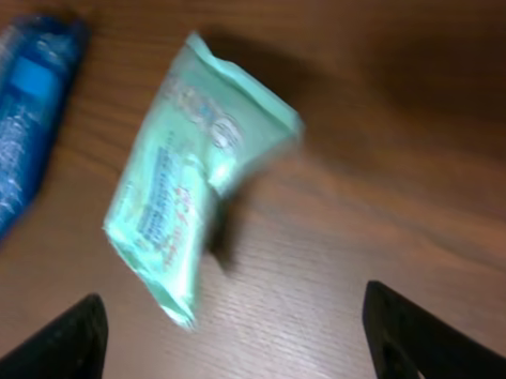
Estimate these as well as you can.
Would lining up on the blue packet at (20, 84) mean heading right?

no

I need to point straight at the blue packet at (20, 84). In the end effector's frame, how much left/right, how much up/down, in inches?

left by 4.8 in, up by 1.7 in

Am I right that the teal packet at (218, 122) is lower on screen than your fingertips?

no

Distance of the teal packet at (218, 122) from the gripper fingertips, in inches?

3.3 in

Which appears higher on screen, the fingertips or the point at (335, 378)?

the fingertips

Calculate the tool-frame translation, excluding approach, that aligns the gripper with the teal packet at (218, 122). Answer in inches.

left by 0.1 in, up by 1.4 in

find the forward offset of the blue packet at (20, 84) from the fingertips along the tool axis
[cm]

13.8 cm

